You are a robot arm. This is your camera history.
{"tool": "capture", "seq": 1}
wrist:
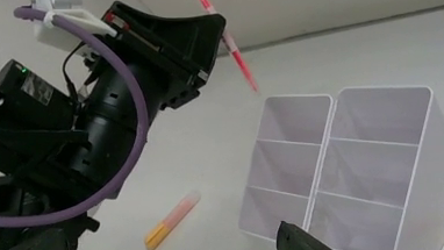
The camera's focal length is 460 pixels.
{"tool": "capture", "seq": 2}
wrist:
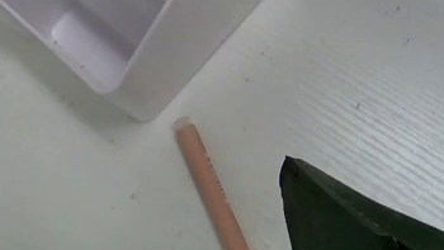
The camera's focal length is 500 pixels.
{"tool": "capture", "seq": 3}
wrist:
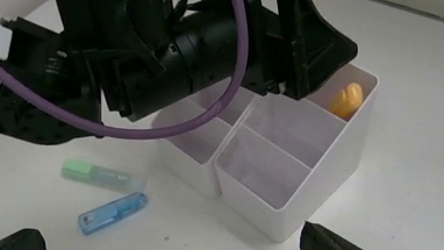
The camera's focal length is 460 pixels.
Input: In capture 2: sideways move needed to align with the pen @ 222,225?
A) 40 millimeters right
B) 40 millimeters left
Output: A)
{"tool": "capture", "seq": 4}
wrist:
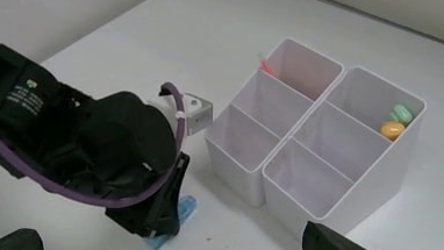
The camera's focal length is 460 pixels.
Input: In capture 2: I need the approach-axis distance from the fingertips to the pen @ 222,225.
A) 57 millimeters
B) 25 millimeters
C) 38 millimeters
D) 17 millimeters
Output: C)
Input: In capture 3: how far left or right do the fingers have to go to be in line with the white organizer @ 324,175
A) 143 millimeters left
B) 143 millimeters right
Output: B)
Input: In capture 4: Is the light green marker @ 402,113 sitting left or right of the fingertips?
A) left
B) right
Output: B)
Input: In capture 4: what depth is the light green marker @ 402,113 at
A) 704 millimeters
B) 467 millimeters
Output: B)
